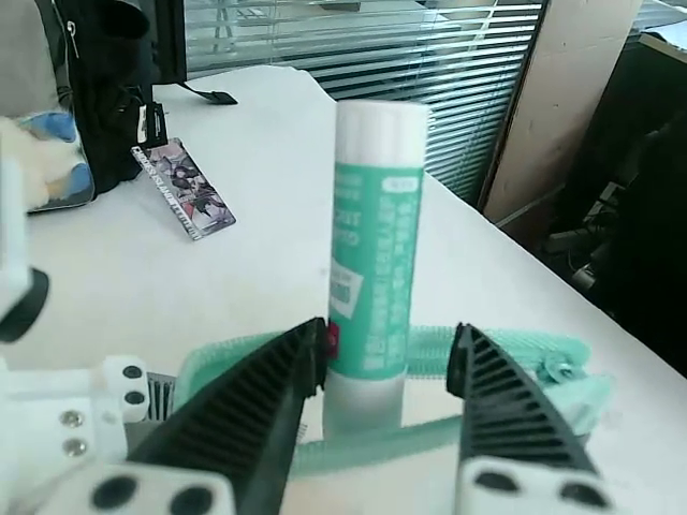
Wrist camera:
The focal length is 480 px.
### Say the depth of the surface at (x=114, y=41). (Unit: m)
Depth: 0.379 m.

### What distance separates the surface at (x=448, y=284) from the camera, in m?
The surface at (x=448, y=284) sits about 0.408 m away.

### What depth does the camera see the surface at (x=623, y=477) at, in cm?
32.7 cm.

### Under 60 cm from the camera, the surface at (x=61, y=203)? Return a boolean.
True

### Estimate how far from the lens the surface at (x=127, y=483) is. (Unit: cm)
Somewhere near 7.4 cm.

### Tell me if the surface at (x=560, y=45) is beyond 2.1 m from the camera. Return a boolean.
False

